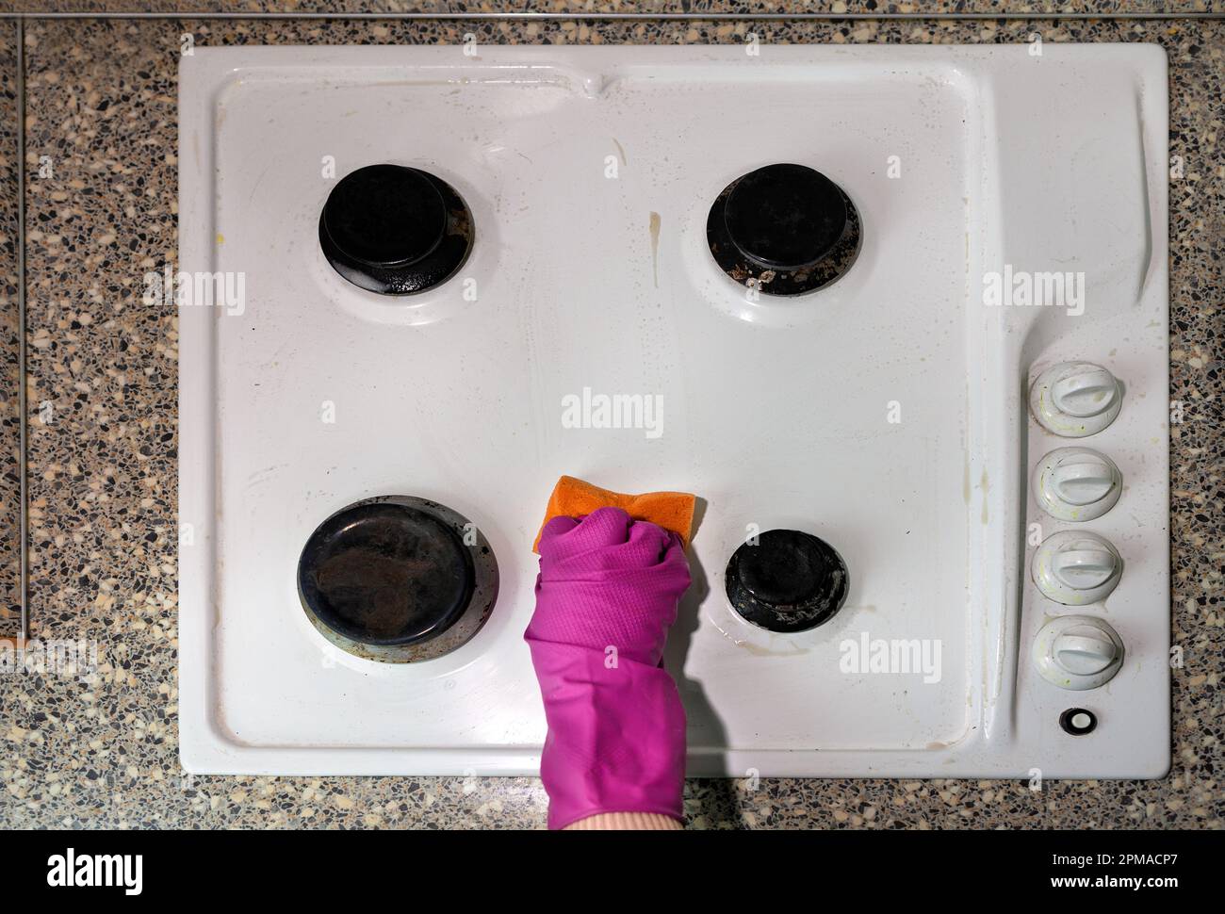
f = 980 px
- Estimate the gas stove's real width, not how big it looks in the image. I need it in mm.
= 588
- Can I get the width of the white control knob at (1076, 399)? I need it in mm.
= 54
